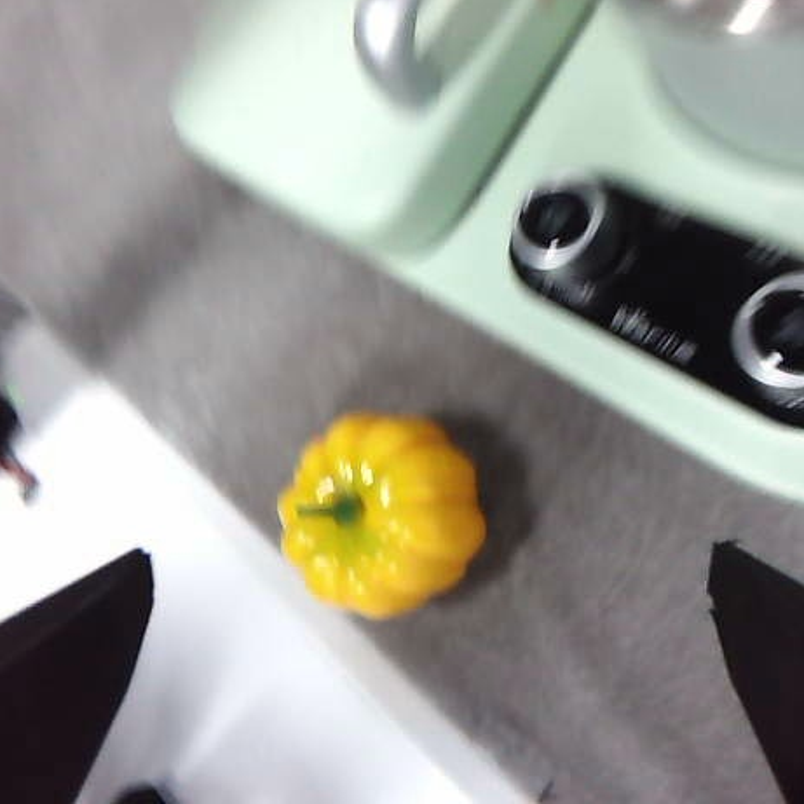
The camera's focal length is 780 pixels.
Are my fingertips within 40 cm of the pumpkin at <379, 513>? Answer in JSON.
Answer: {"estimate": true}
